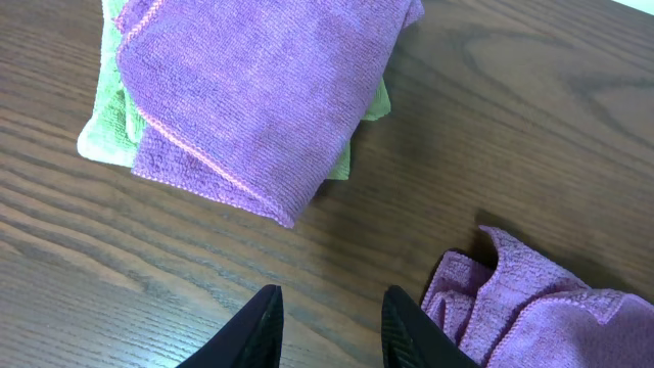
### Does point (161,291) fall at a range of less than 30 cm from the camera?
yes

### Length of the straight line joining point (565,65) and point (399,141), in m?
0.165 m

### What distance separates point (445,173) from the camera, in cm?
24.0 cm

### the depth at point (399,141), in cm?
24.2 cm

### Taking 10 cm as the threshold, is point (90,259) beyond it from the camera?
yes

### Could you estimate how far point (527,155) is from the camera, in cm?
25.1 cm

